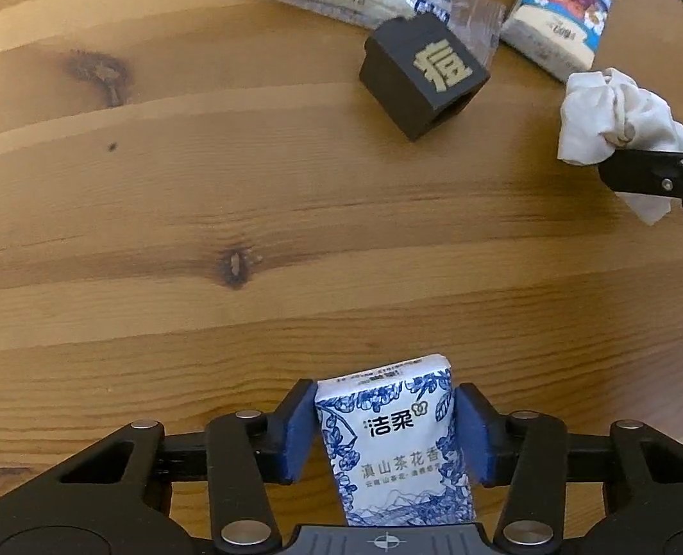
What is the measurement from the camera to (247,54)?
194 millimetres

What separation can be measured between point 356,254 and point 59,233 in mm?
124

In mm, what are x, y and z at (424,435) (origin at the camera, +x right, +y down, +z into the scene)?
(24, 48, 138)

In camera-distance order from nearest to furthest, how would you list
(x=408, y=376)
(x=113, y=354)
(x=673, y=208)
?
(x=408, y=376) → (x=113, y=354) → (x=673, y=208)

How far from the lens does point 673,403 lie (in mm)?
205

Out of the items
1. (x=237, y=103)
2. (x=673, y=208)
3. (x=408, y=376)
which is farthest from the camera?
(x=673, y=208)

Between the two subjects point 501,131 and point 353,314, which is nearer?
point 353,314

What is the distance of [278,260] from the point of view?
0.605 feet

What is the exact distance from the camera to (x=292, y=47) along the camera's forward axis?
0.198m

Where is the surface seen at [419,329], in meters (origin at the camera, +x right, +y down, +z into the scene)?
(0.031, 0.021, 0.189)

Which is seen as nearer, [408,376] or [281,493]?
[408,376]

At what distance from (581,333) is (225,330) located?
156 millimetres

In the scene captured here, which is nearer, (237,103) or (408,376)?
(408,376)

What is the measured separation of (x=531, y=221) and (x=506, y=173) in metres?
0.025

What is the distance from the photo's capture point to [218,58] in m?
0.192

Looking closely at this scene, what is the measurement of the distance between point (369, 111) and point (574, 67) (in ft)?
0.349

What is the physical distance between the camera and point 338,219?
7.48 inches

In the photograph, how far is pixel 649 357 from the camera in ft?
0.674

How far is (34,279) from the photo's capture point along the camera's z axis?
0.554 ft

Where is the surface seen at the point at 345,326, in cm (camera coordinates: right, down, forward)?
(0.1, 1.9, 18.5)

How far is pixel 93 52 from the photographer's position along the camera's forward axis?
0.185 meters

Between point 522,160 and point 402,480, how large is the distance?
15.1 cm

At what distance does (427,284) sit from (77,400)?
149mm
